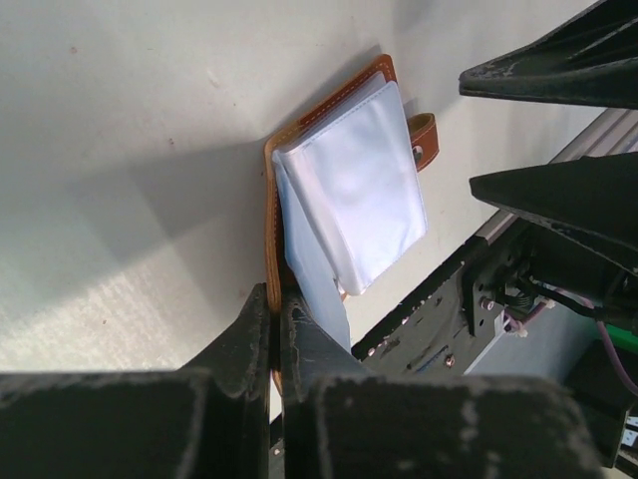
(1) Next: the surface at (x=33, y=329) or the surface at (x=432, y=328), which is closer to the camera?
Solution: The surface at (x=33, y=329) is closer to the camera.
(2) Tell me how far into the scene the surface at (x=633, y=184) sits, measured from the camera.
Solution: Approximately 19.1 centimeters.
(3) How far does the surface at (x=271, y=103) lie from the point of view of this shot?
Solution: About 17.1 centimeters.
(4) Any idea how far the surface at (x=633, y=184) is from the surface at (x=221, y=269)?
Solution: Around 17.7 centimeters.
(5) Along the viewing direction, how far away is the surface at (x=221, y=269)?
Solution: Its depth is about 18.1 centimeters.
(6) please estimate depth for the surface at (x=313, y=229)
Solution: Roughly 18.9 centimeters from the viewpoint.
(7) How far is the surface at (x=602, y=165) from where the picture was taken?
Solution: It's roughly 20.4 centimeters from the lens.
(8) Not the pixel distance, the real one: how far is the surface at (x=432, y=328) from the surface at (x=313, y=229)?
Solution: About 17.4 centimeters apart.
